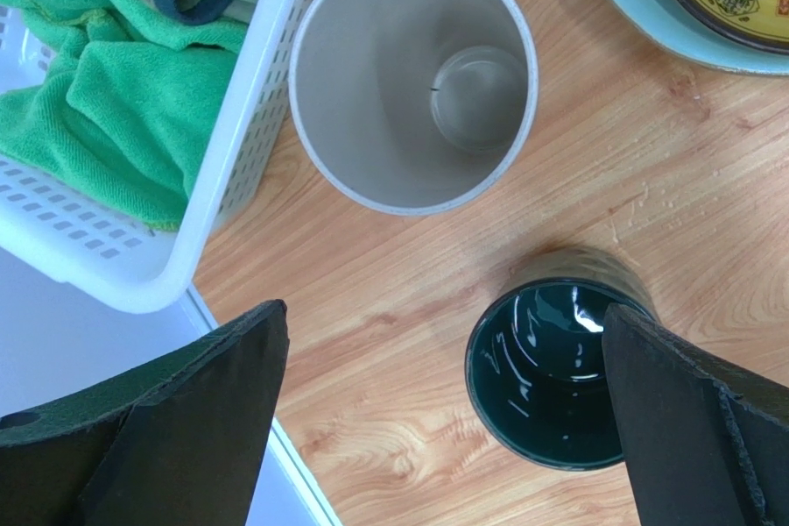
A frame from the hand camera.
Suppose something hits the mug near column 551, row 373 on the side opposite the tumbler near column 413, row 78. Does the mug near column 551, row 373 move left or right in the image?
left
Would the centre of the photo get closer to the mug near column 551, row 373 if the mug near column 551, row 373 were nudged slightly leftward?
yes
